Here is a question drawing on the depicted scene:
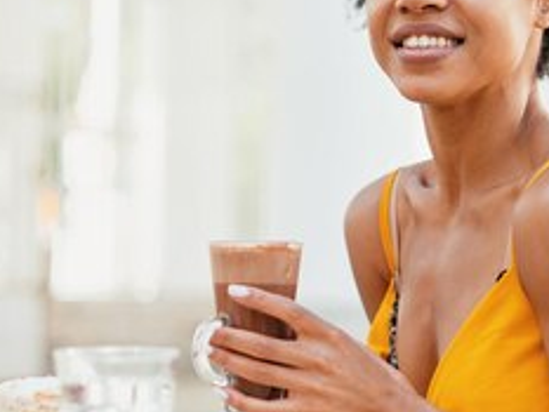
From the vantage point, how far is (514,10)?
6.15 feet

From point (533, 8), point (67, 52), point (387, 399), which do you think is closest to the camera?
point (387, 399)

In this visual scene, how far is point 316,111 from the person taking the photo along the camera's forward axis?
530 cm

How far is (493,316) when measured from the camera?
5.69ft

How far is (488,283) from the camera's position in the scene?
73.2 inches

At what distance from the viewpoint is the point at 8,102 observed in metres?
10.1

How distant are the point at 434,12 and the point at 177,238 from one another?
30.7ft

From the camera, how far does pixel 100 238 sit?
10.6 m

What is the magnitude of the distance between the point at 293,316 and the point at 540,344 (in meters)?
0.29

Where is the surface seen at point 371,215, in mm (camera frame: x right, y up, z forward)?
(133, -13, 2168)

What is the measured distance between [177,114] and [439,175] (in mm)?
9205

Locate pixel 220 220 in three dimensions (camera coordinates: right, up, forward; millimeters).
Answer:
(-387, -101, 11315)

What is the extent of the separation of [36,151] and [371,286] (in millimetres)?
8156

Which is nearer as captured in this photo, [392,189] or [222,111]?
[392,189]

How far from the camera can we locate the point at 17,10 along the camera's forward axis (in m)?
10.1

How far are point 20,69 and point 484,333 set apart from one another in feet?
28.4

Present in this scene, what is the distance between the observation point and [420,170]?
2149 millimetres

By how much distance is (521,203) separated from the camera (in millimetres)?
1674

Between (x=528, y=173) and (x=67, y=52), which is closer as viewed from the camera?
(x=528, y=173)

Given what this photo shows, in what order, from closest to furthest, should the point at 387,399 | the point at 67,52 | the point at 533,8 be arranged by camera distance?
1. the point at 387,399
2. the point at 533,8
3. the point at 67,52

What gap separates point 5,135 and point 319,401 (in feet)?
28.1

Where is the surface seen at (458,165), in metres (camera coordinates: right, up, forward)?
(0.23, 0.05, 2.00)

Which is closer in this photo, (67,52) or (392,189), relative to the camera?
(392,189)
